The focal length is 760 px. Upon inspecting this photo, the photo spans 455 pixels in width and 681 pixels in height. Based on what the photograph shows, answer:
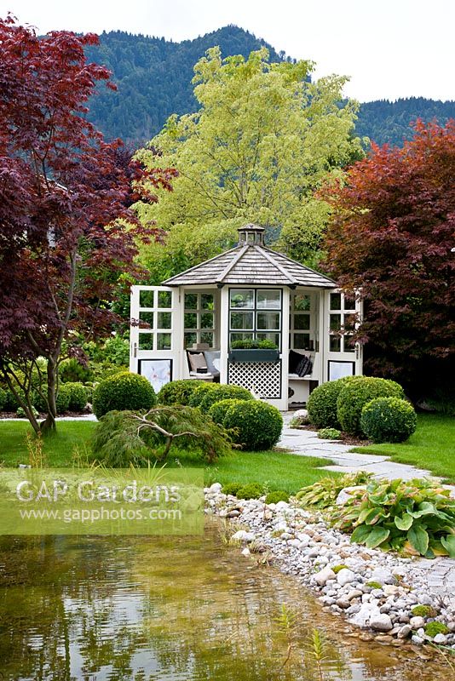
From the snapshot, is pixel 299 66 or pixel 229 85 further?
pixel 299 66

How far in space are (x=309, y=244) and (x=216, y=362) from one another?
7.47 m

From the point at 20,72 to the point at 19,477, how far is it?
404cm

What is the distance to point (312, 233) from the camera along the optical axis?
63.9ft

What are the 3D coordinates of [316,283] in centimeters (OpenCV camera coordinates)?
(158, -102, 1342)

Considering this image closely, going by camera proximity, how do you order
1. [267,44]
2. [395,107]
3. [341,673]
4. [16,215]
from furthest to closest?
[267,44] → [395,107] → [16,215] → [341,673]

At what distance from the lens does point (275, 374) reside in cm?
1298

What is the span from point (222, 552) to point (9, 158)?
14.5 ft

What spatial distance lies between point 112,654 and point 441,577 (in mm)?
2093

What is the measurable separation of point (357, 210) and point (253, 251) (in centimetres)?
205

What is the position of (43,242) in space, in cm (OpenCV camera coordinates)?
(-197, -105, 806)

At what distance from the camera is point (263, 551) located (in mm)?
5445

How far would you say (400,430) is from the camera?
9.37 meters

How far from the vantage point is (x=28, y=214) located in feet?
25.1

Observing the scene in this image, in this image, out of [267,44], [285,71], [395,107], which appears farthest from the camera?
[267,44]

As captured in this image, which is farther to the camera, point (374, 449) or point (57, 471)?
point (374, 449)

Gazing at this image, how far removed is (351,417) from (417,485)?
13.4 feet

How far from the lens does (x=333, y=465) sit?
8.02 m

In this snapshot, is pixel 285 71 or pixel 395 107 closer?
pixel 285 71

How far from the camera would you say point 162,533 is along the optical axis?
581 cm

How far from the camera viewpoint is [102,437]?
7512mm

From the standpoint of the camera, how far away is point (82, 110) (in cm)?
836

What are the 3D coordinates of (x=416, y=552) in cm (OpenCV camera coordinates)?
(128, 144, 511)
